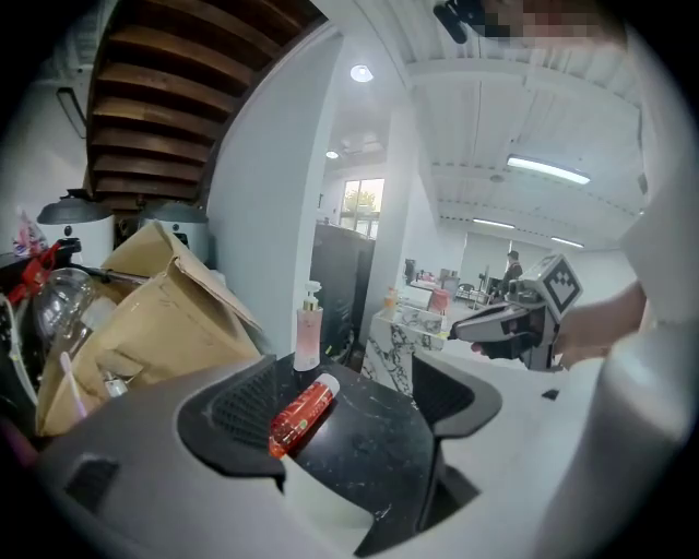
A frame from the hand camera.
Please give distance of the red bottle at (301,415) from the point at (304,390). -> 12.4 cm.
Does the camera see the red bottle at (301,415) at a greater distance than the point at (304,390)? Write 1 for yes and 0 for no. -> 0
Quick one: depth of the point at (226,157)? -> 123.8 cm.
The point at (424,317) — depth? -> 128.8 cm.
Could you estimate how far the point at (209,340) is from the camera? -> 26.2 cm.
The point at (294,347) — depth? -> 80.0 cm.
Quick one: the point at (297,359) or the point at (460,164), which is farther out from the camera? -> The point at (460,164).
